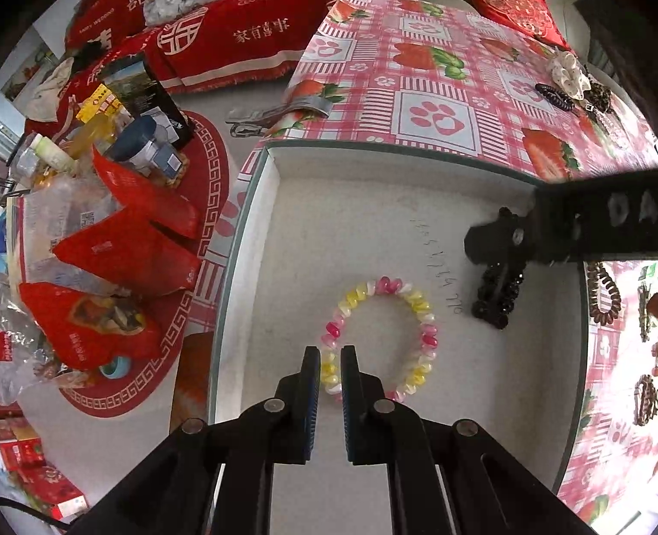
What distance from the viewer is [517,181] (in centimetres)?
13.8

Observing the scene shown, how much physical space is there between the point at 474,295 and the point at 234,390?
0.494 feet

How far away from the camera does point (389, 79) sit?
0.211 metres

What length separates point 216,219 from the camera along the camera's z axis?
410 mm

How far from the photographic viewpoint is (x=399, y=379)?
13.1cm

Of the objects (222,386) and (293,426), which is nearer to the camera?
(293,426)

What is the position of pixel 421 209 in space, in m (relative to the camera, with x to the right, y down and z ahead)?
(0.059, -0.038, 0.160)

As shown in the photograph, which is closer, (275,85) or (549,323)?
(549,323)

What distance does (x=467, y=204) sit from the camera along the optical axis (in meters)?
0.159

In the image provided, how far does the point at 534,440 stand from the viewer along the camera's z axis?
0.109 m

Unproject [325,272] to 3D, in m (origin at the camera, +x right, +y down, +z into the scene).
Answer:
(-0.002, 0.003, 0.154)

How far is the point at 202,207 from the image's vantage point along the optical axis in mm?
420

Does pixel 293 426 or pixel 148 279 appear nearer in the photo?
pixel 293 426

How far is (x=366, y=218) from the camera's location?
0.162 m

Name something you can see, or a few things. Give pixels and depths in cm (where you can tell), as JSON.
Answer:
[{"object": "black coil tie", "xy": [555, 96]}, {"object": "white scrunchie", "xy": [568, 73]}, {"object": "shallow white box", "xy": [372, 215], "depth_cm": 16.2}]

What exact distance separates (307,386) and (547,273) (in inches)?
6.94

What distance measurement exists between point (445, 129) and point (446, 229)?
0.100 m

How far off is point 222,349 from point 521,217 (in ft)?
0.657
